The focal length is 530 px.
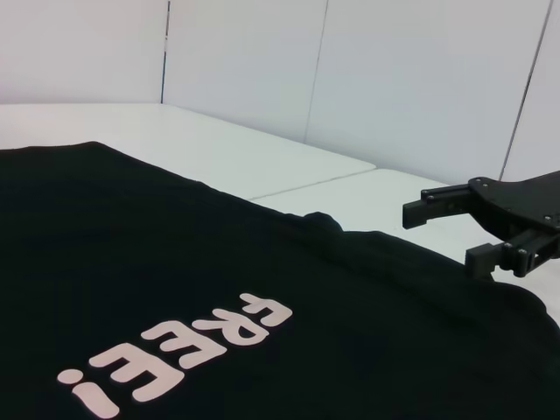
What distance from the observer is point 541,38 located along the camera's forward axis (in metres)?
0.755

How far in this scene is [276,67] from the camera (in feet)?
3.293

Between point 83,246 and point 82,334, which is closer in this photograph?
point 82,334

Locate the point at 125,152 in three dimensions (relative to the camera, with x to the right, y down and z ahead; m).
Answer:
(-0.208, -0.084, 0.750)

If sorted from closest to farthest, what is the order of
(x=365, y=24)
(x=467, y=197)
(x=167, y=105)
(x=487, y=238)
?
(x=467, y=197) < (x=487, y=238) < (x=365, y=24) < (x=167, y=105)

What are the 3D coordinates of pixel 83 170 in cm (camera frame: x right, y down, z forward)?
(-22.8, -5.1, 64.2)

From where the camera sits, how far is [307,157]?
35.29 inches

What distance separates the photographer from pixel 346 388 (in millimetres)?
315

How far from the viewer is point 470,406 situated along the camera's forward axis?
0.314 m

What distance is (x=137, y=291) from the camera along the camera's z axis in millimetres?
390

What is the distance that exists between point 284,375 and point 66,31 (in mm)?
866

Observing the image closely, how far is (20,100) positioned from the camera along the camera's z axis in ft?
3.129

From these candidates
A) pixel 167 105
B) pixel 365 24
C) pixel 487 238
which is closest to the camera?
pixel 487 238

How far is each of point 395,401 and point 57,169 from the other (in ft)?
1.583

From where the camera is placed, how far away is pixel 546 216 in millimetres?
394

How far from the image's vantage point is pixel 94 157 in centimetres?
70.0

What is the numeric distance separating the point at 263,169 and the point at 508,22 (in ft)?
1.347

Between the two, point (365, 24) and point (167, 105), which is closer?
point (365, 24)

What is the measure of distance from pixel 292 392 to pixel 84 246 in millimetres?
236

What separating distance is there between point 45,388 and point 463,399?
0.236 metres

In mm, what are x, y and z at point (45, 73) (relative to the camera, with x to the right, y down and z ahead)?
(-412, -252, 969)

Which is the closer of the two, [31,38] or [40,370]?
[40,370]

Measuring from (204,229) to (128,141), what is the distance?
1.163 feet
